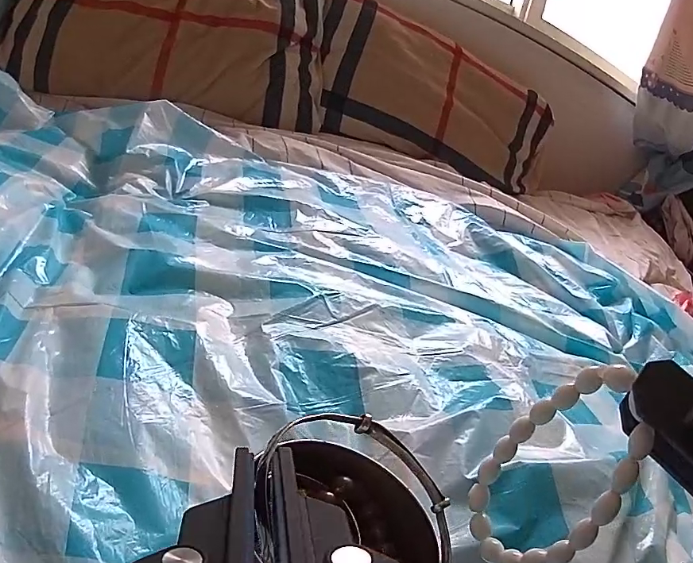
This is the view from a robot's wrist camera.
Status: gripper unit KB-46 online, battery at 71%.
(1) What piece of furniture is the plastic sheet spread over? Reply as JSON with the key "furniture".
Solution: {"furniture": "bed"}
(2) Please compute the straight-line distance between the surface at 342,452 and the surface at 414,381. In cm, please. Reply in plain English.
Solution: From the surface at 342,452 to the surface at 414,381 it is 12.7 cm.
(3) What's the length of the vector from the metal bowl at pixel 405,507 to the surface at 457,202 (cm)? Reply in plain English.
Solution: Measured point to point, the metal bowl at pixel 405,507 and the surface at 457,202 are 68.2 cm apart.
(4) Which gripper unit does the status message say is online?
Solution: KB-46
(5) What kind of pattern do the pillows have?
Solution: Plaid, with black and red stripes on tan
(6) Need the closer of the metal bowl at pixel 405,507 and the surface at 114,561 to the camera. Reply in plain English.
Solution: Looking at the metal bowl at pixel 405,507 and the surface at 114,561, the camera sits closer to the surface at 114,561.
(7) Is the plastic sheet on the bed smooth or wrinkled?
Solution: The plastic sheet is wrinkled.
